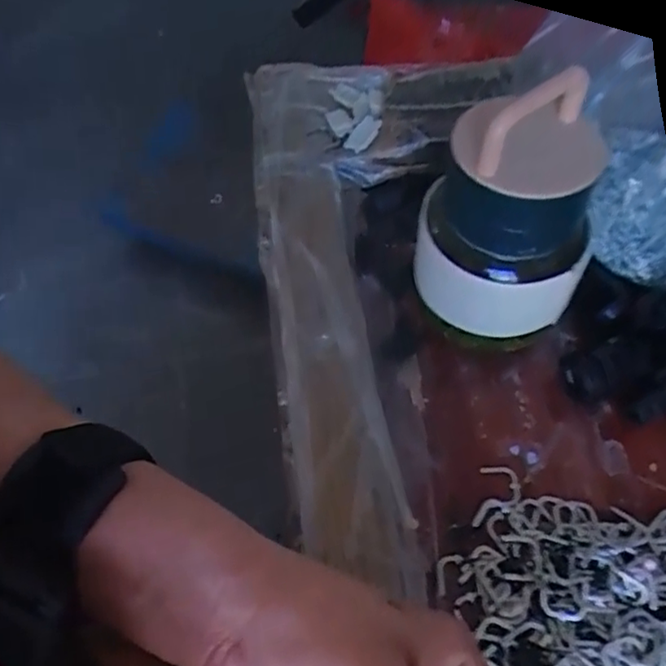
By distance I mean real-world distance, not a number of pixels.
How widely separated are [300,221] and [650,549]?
23.2 cm

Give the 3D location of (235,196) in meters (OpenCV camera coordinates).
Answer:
(-0.197, -0.276, 1.287)

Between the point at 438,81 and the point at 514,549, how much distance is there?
0.28 meters

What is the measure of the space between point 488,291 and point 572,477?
0.321 feet

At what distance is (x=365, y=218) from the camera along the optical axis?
36.7 centimetres

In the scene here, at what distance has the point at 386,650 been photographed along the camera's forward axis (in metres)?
0.17

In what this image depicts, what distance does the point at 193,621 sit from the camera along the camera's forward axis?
19.8 centimetres

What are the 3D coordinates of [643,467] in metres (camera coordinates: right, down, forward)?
(0.148, 0.064, 0.303)

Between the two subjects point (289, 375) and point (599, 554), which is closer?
point (599, 554)

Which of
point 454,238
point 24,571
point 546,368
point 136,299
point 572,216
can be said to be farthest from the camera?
point 136,299

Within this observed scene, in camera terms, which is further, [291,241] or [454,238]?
[291,241]

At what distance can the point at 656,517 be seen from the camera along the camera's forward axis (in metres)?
0.29

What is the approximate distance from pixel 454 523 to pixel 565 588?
51mm

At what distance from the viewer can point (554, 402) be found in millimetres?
318

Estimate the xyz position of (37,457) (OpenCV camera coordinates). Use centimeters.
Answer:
(-9.9, 4.2, 21.3)

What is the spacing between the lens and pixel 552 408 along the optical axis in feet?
1.04

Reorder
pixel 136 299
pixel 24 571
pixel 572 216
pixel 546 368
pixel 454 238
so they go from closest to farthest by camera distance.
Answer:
1. pixel 24 571
2. pixel 572 216
3. pixel 454 238
4. pixel 546 368
5. pixel 136 299

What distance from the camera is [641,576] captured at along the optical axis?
0.27 metres

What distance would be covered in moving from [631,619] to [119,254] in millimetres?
1249

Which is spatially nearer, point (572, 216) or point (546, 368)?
point (572, 216)

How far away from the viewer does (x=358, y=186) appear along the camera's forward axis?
381 mm

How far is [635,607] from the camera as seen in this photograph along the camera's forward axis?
0.868 feet

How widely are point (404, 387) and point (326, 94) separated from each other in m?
0.21
